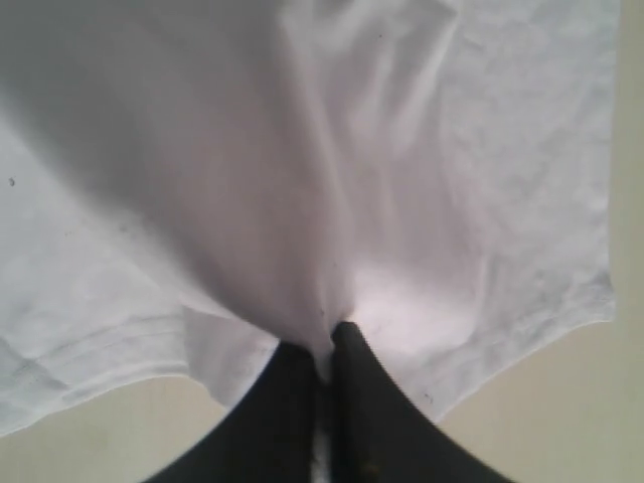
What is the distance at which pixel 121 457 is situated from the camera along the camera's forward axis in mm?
243

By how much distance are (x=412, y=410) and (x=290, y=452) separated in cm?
2.2

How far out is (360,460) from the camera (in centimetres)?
6.6

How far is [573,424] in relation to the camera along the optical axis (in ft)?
1.03

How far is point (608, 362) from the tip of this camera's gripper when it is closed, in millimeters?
264

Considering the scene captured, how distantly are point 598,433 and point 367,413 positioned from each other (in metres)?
0.31

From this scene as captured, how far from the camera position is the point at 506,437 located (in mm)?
305

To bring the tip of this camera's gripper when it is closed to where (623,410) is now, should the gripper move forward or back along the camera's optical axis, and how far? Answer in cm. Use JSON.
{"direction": "forward", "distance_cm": 20.0}

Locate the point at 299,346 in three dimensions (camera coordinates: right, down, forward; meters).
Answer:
(-0.004, 0.026, 0.101)

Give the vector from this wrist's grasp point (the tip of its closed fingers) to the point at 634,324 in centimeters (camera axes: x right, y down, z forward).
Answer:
(19.1, 3.0, 18.7)

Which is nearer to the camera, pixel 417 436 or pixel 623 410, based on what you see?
pixel 417 436

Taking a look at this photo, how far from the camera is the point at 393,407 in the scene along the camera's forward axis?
0.265 feet

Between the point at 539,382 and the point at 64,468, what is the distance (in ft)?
0.86

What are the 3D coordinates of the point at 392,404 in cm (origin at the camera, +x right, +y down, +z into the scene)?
(1.2, 3.0, 8.2)

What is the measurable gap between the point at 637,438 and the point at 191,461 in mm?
362

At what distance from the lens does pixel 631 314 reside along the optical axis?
1.001ft

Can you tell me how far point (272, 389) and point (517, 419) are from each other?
26.9cm

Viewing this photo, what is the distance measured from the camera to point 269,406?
0.263 feet

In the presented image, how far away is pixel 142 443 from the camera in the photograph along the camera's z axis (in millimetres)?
244

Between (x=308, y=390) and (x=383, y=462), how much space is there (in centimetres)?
2.6

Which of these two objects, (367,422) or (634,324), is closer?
(367,422)

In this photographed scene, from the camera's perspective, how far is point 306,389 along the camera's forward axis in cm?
8.7

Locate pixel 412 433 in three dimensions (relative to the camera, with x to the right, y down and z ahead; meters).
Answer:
(0.013, 0.031, 0.073)
